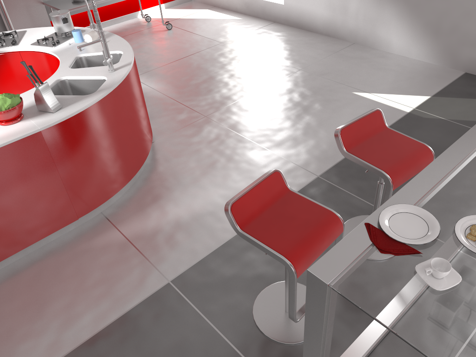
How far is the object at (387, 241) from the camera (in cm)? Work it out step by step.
Edges: (365, 223), (420, 253)
Real size ≈ 22.6 cm
Size in pixels = √((420 − 365)² + (253 − 223)²) = 63 px
Focal length ≈ 410 px
Distance = focal length × real size / size in pixels = 410 × 22.6 / 63 = 147.1 cm
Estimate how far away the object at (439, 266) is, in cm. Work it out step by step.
Edges: (424, 268), (451, 268)
Real size ≈ 8.7 cm
Size in pixels = 451 − 424 = 27 px
Distance = focal length × real size / size in pixels = 410 × 8.7 / 27 = 132.1 cm
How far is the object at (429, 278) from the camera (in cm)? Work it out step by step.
Edges: (428, 259), (452, 287)
Real size ≈ 12.2 cm
Size in pixels = √((452 − 428)² + (287 − 259)²) = 37 px
Distance = focal length × real size / size in pixels = 410 × 12.2 / 37 = 135.2 cm
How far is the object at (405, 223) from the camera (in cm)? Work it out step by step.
Edges: (379, 215), (439, 233)
Real size ≈ 23.4 cm
Size in pixels = √((439 − 379)² + (233 − 215)²) = 63 px
Distance = focal length × real size / size in pixels = 410 × 23.4 / 63 = 152.3 cm
